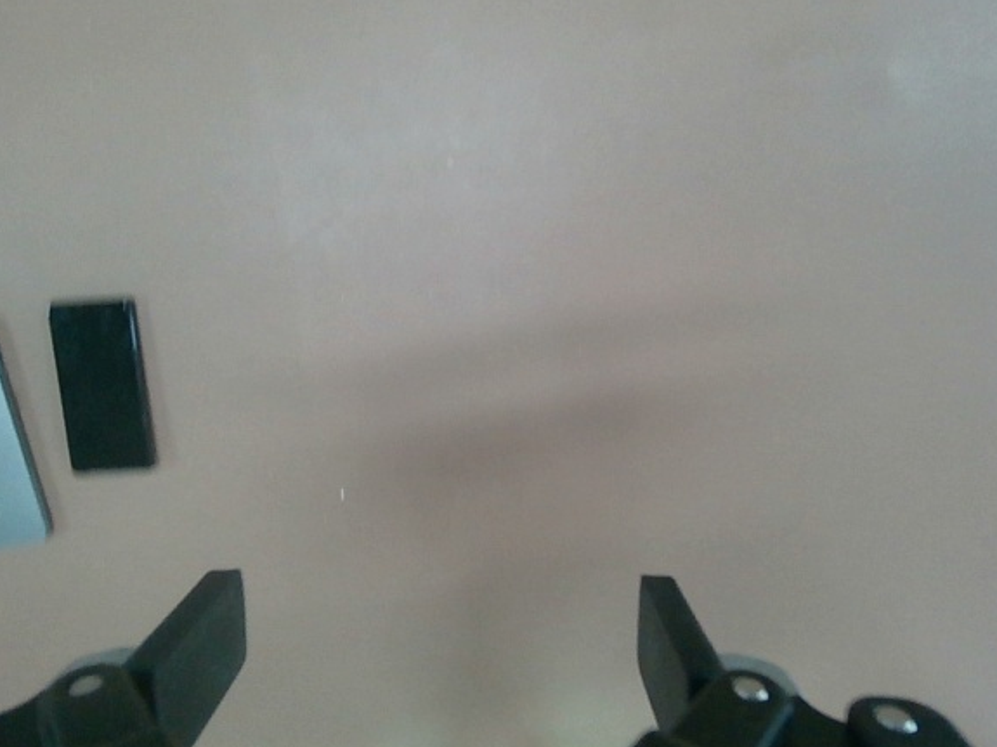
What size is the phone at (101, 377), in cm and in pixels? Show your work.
True span ≈ 15.2 cm
Edges: (90, 301), (114, 468)
Span in the image = √((114 − 90)² + (468 − 301)²) = 169 px
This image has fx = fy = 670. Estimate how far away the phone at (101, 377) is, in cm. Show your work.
Distance = focal length × true span ÷ span in the image = 670 × 15.2 ÷ 169 = 60.3 cm
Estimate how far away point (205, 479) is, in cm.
61.7
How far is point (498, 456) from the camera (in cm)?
62.6
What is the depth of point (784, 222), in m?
0.602
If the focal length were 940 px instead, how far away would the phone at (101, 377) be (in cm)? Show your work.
Distance = focal length × true span ÷ span in the image = 940 × 15.2 ÷ 169 = 84.5 cm
